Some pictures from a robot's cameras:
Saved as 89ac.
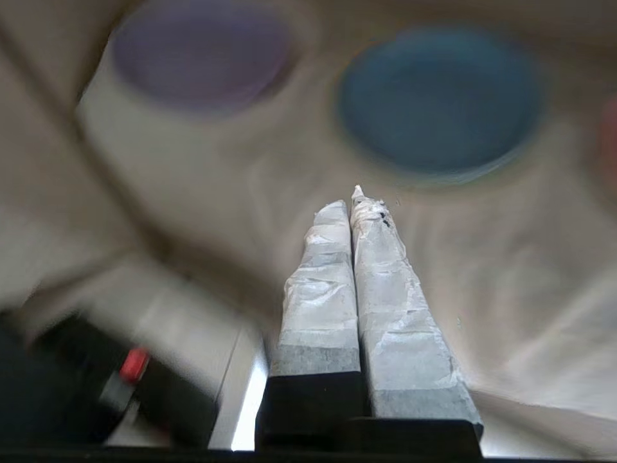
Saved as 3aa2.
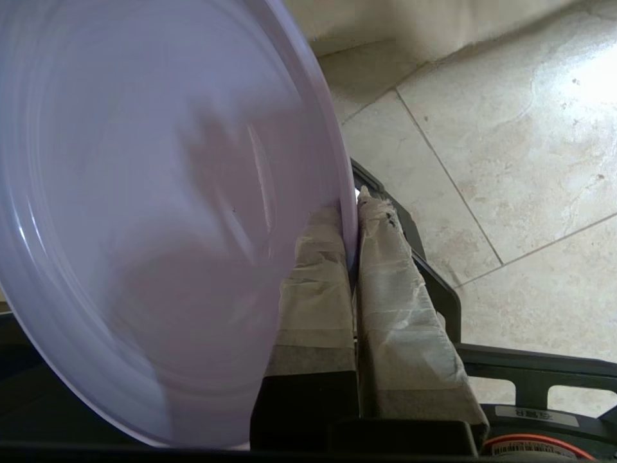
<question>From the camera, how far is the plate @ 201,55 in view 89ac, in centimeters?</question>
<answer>47.4</answer>
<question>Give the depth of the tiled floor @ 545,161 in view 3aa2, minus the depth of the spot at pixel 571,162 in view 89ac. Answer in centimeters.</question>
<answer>23.4</answer>
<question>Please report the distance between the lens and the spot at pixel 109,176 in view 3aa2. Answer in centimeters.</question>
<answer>18.1</answer>
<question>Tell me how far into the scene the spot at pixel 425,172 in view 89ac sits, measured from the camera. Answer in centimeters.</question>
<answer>36.0</answer>
